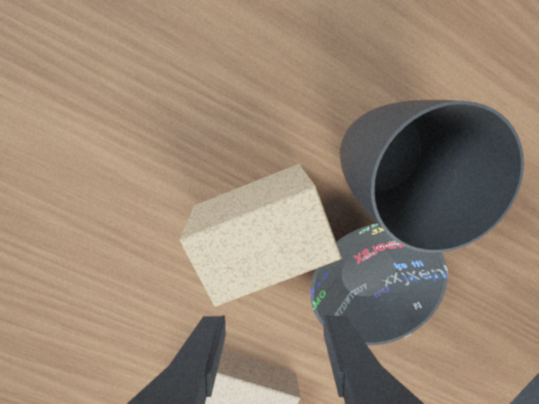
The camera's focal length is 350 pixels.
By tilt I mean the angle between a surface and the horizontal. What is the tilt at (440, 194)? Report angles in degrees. 85
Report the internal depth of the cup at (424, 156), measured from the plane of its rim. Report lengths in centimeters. 7
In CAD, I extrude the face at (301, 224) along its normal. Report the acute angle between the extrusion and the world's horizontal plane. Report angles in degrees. 90
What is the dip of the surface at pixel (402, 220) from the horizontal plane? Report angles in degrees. 87
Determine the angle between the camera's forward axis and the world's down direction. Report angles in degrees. 19
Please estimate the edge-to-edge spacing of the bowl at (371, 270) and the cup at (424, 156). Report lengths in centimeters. 1
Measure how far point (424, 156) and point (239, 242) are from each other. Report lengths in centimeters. 12
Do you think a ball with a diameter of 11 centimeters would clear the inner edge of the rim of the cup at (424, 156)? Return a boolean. false
